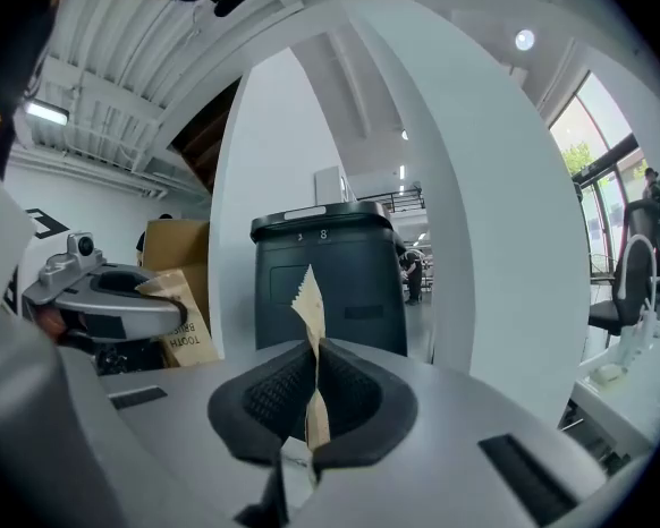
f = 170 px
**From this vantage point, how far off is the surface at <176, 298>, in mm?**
The surface at <176, 298> sits about 106 mm away.

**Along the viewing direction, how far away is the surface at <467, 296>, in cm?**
Somewhere near 18.2 cm.

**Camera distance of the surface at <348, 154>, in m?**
It's roughly 5.409 m from the lens.

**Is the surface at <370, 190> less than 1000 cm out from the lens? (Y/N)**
Y.

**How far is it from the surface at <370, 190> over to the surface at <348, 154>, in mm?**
Just about 1644 mm.

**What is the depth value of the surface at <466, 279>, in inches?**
About 7.2 in from the camera.

